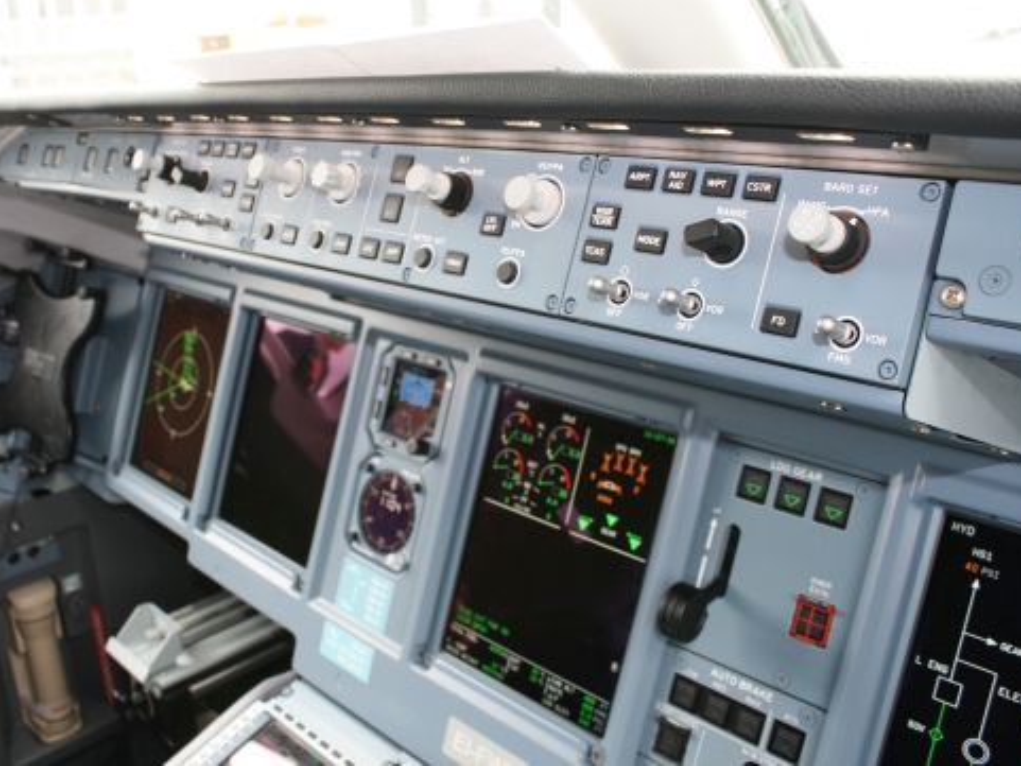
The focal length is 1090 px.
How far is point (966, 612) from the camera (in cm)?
61.2
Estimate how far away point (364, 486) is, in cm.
88.3
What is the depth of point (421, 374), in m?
0.86
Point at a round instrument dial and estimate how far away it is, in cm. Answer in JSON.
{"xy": [387, 512], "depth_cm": 86.2}
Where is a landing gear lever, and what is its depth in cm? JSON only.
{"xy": [695, 599], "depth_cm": 65.7}
